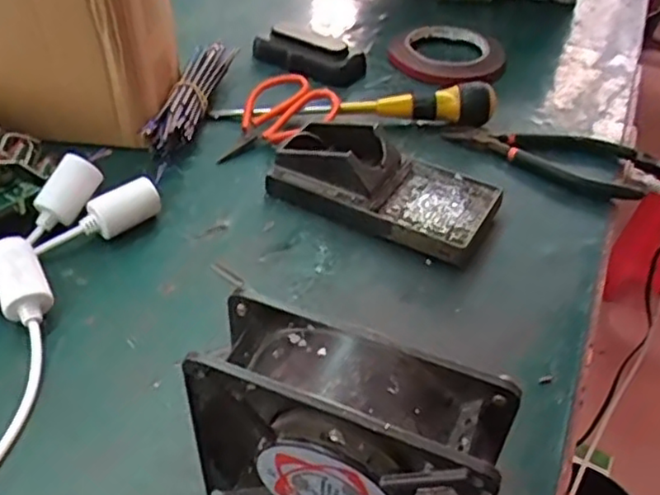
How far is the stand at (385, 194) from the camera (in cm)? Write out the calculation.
Edges: (278, 147), (488, 230)
True size ≈ 16.4 cm
Size in the image = √((488 − 278)² + (230 − 147)²) = 226 px
Focal length ≈ 660 px
Distance = focal length × true size ÷ size in the image = 660 × 16.4 ÷ 226 = 47.9 cm
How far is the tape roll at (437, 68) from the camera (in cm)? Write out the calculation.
Edges: (387, 55), (506, 55)
True size ≈ 11.5 cm
Size in the image = 506 − 387 = 119 px
Distance = focal length × true size ÷ size in the image = 660 × 11.5 ÷ 119 = 63.8 cm
